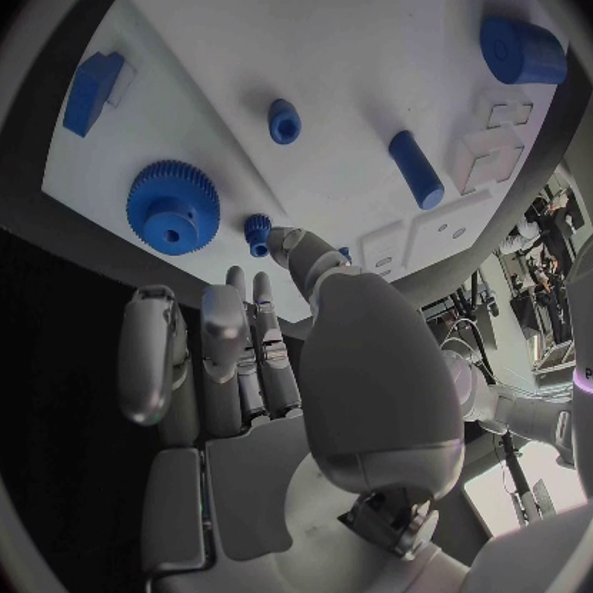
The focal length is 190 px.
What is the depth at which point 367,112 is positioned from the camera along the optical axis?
76 millimetres

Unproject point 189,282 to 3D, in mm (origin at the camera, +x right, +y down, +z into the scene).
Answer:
(-117, -13, 192)

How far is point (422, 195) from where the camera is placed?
0.079 metres

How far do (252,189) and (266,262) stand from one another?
7.9cm

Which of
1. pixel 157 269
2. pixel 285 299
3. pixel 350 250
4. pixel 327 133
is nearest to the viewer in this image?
pixel 327 133

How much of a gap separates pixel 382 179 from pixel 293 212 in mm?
66

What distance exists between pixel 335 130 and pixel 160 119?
8.8 centimetres

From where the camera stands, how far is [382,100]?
0.071m

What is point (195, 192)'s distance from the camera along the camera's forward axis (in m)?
0.095

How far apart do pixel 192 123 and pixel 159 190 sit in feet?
0.113

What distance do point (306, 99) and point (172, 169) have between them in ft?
0.244

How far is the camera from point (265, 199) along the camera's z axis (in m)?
0.128

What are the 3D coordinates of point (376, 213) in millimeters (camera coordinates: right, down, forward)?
(73, -62, 162)

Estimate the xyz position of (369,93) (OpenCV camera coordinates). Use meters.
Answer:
(0.034, -0.078, 0.068)

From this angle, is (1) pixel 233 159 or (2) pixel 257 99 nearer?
(2) pixel 257 99

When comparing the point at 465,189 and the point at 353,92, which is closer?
the point at 353,92

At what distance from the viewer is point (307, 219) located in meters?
0.143

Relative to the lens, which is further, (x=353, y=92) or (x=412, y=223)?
(x=412, y=223)

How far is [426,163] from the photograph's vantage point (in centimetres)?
7.8

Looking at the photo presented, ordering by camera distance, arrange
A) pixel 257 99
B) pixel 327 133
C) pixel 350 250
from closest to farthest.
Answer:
1. pixel 257 99
2. pixel 327 133
3. pixel 350 250

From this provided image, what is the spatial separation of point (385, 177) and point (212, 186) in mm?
115

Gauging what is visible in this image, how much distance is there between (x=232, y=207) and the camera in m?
0.126

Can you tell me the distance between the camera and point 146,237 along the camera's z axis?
96 millimetres
